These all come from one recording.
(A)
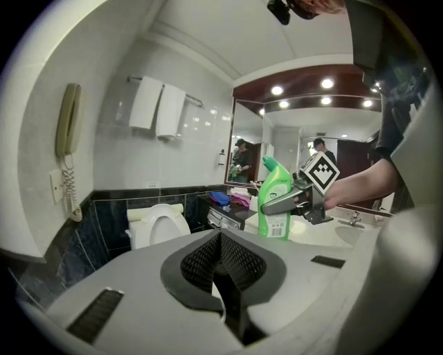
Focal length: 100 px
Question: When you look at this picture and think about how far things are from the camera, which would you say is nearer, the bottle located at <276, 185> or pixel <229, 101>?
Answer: bottle located at <276, 185>

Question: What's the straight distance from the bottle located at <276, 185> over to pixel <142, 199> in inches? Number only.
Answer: 32.4

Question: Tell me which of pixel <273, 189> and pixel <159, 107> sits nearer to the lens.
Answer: pixel <273, 189>

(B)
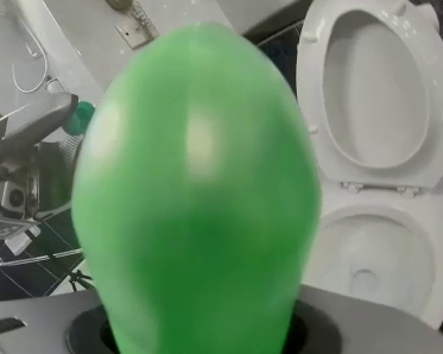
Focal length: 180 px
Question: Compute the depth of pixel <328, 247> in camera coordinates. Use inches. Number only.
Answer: 18.5

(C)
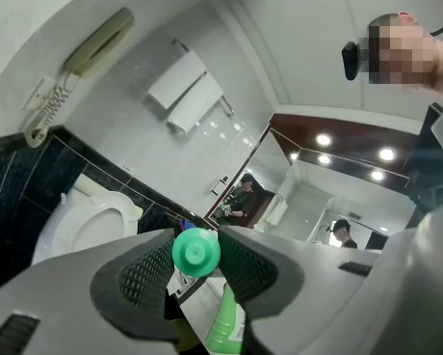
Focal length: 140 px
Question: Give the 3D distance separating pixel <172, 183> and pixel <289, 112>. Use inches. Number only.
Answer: 47.8

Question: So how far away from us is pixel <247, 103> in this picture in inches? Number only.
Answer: 43.8

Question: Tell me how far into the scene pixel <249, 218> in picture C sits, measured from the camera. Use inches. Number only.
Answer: 65.2

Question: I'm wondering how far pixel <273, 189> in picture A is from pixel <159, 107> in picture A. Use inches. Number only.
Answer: 32.2

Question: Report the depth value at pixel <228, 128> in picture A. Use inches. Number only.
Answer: 45.3

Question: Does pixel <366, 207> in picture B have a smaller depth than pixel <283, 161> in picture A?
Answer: Yep

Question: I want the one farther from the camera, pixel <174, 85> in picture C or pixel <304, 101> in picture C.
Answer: pixel <304, 101> in picture C

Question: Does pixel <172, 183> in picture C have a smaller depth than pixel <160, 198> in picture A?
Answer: Nope

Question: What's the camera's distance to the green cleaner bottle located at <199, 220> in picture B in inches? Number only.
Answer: 1.5

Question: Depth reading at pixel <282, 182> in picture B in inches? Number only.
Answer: 1.7

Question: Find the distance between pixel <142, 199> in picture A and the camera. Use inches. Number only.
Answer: 25.4

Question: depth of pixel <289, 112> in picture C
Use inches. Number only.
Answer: 49.3

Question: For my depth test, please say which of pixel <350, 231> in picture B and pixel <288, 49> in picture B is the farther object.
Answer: pixel <288, 49> in picture B

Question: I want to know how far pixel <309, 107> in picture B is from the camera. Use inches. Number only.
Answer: 15.8

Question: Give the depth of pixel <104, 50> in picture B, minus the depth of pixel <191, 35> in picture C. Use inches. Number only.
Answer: -11.1

